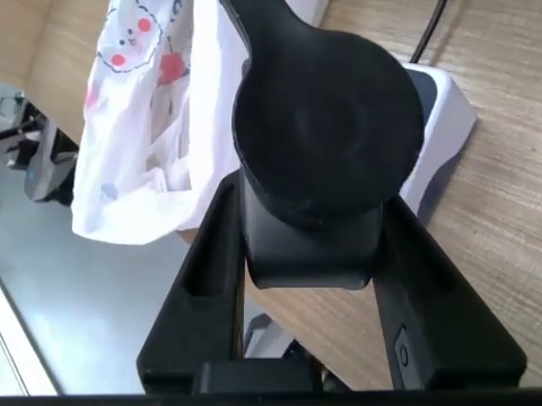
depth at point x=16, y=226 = 91.1 inches
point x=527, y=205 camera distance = 7.5 inches
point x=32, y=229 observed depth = 85.8 inches
